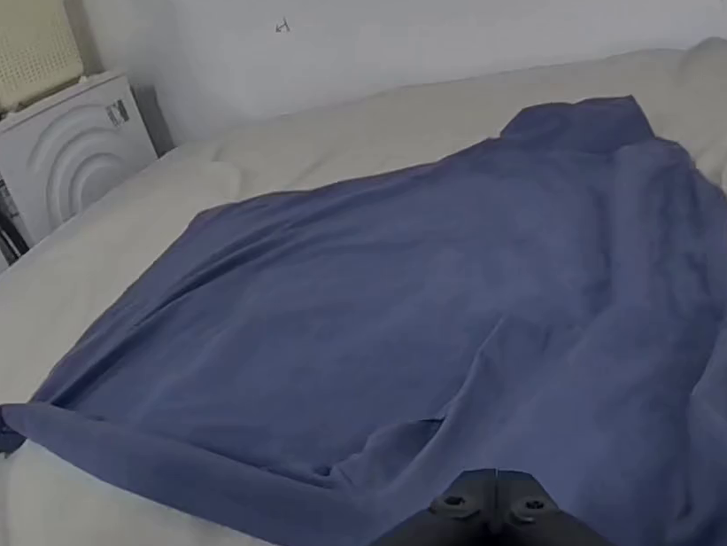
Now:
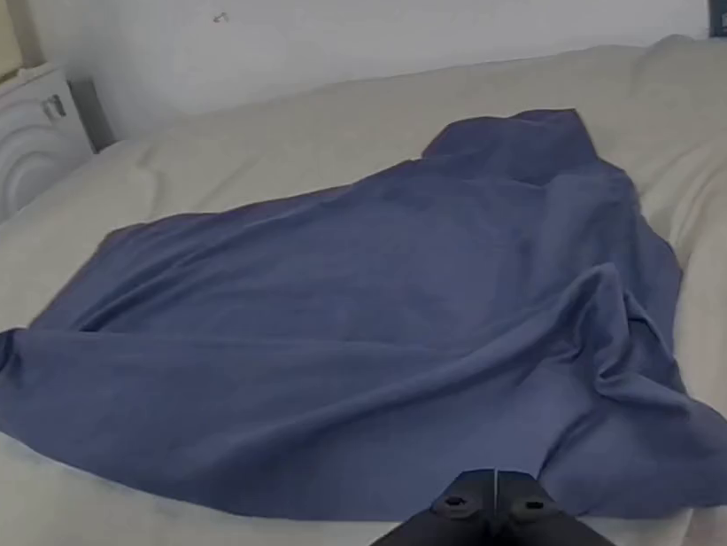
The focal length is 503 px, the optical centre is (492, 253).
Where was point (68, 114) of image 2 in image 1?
[132, 119]
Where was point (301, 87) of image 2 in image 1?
[360, 93]
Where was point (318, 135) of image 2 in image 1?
[390, 129]
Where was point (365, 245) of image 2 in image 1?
[459, 205]
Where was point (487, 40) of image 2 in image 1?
[537, 46]
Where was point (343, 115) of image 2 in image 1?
[411, 113]
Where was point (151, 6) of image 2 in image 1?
[212, 17]
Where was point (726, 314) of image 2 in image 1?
out of view
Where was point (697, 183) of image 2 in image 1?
out of view
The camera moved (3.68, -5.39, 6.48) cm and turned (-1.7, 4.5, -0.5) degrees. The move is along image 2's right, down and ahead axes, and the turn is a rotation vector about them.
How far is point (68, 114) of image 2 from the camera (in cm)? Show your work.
In image 1: (132, 119)
Lens distortion: too large to triangulate
Depth by eye ≈ 115.9 cm
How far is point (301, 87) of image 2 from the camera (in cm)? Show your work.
In image 1: (360, 93)
Lens distortion: too large to triangulate
Depth by eye ≈ 121.2 cm
